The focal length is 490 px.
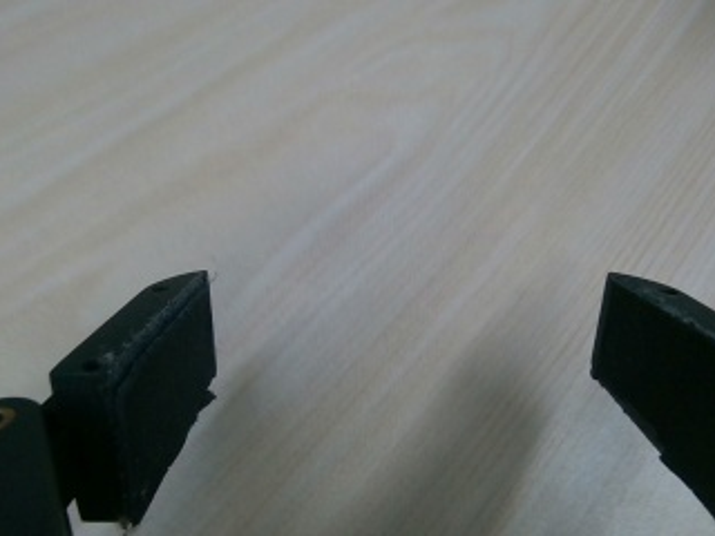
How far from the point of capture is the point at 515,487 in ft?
0.350

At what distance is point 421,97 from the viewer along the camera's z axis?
15.7 centimetres

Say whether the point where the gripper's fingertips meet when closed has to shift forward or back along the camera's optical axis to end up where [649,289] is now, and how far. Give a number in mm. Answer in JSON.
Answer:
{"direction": "back", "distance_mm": 29}

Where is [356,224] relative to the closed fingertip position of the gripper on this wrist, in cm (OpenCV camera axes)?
(-1.1, -2.0, 2.1)

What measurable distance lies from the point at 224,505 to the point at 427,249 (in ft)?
0.259

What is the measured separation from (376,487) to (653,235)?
104 millimetres

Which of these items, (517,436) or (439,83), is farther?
(439,83)

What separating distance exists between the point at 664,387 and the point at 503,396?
42 mm

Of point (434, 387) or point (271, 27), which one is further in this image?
point (271, 27)

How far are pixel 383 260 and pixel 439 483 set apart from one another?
0.056 m

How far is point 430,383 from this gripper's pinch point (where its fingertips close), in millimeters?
21

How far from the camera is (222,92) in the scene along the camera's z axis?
6.05 inches

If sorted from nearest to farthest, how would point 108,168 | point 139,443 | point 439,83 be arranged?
point 139,443 < point 108,168 < point 439,83

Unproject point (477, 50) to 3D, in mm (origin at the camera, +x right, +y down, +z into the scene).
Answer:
(42, -76, 168)

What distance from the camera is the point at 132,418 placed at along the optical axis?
67mm

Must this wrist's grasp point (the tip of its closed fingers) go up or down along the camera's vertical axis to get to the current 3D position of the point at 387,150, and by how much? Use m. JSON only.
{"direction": "up", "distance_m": 0.043}

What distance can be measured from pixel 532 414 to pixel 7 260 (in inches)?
5.40

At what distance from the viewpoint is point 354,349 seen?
119 mm

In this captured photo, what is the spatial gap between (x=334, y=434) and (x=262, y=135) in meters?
0.089

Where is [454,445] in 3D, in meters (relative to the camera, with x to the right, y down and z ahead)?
(0.022, 0.040, 0.110)

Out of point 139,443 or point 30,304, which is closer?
point 139,443

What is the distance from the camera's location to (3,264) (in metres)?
0.125

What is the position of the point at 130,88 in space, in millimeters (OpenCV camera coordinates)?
(-72, -57, 153)

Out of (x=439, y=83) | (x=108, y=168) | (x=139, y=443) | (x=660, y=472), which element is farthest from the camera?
(x=439, y=83)

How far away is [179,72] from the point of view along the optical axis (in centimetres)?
15.7

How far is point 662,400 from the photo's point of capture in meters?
0.079

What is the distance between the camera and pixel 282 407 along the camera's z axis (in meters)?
0.112
